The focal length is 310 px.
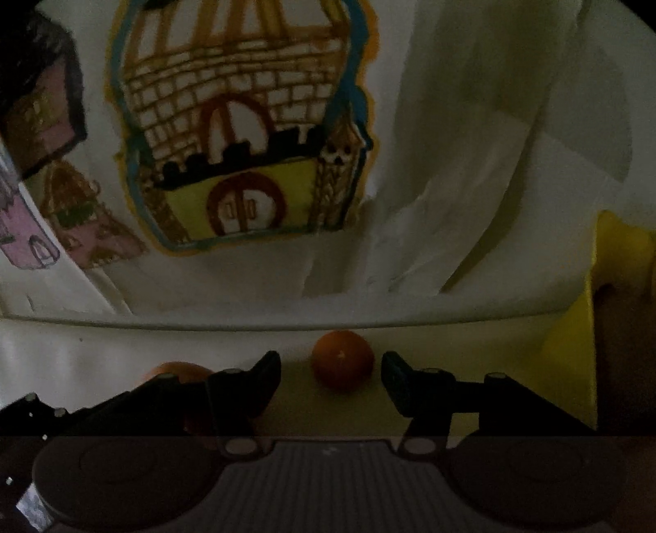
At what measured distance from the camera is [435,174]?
9.5 centimetres

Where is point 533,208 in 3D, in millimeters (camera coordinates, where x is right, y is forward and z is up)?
(92, 112, 35)

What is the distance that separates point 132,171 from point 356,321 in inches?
5.65

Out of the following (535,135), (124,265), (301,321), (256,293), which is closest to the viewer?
(535,135)

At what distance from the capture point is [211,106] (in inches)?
2.71

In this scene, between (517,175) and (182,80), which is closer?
(182,80)

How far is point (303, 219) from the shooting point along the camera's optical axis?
108 millimetres

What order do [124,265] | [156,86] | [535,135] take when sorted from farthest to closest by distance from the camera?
[124,265], [535,135], [156,86]

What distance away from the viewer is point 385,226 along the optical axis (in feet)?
0.377

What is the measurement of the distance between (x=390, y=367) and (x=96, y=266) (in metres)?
0.138

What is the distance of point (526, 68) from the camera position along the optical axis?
6.0 centimetres

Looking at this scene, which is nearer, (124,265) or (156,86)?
(156,86)

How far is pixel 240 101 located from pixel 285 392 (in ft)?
0.481

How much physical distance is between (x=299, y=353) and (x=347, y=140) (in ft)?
0.416

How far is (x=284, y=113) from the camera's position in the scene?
74mm

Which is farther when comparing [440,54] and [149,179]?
[149,179]

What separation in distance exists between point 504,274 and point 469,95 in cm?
11.3

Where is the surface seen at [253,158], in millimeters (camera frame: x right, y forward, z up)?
(-24, 85, 39)

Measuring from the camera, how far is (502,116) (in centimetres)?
7.6

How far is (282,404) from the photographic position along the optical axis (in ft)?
0.527

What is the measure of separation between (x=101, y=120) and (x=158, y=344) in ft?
0.488

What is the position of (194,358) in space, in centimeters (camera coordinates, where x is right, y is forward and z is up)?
(-8.4, 17.0, -4.5)

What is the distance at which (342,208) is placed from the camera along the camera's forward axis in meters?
0.105
